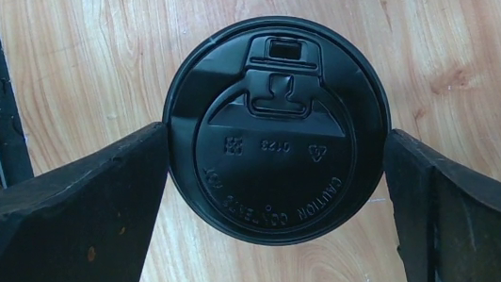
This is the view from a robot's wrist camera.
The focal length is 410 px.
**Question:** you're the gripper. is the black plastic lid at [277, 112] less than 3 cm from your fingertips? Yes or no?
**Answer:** yes

